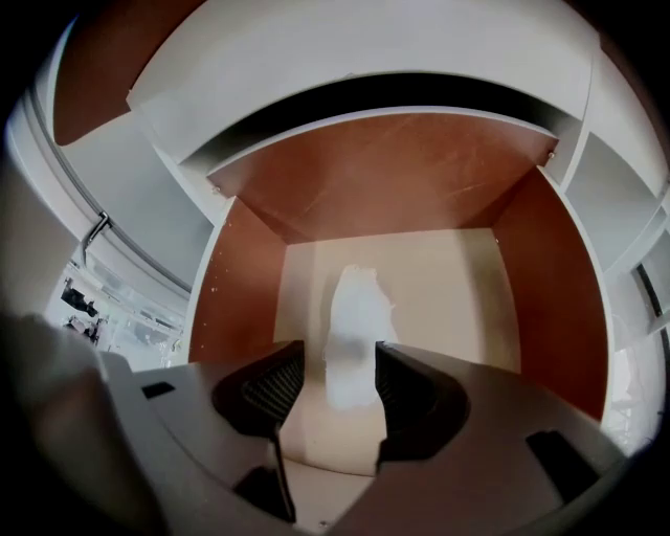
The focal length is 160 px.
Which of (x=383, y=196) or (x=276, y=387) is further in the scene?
(x=383, y=196)

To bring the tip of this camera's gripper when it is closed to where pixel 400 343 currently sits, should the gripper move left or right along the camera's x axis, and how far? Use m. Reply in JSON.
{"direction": "right", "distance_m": 0.066}

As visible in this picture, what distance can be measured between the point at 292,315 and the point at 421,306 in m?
0.141

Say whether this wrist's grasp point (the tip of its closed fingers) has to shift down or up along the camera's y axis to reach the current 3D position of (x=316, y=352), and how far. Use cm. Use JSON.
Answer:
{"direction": "down", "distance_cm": 3.8}

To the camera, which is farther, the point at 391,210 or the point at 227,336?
the point at 391,210

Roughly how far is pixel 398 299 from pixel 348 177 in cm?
12.1

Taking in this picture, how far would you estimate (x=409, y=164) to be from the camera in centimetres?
9.6

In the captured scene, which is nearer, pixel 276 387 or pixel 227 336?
pixel 276 387

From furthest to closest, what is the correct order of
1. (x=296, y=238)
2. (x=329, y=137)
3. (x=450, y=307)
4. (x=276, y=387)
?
(x=296, y=238) → (x=450, y=307) → (x=329, y=137) → (x=276, y=387)

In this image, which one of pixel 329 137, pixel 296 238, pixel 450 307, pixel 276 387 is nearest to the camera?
pixel 276 387

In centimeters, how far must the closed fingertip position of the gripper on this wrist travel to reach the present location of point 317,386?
8.4

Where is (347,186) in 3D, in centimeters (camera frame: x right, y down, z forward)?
(0.7, -6.5, 12.0)

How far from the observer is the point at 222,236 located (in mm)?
116

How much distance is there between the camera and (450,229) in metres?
0.156

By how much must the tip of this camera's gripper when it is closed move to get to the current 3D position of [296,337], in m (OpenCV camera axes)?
(-0.039, 0.027, 0.061)

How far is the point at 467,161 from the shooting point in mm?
83

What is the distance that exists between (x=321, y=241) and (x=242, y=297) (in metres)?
0.113

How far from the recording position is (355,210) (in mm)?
146

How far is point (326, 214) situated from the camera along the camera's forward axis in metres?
0.153

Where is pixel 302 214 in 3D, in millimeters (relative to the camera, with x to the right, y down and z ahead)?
(-36, -54, 154)

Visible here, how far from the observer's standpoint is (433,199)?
0.122 metres

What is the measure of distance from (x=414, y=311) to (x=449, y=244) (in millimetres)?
84

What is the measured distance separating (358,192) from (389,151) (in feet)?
0.139

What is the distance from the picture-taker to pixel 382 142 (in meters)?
0.084

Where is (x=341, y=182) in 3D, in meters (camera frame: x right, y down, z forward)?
(0.003, -0.067, 0.116)

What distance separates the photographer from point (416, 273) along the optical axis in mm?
154

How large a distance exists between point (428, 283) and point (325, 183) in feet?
0.441
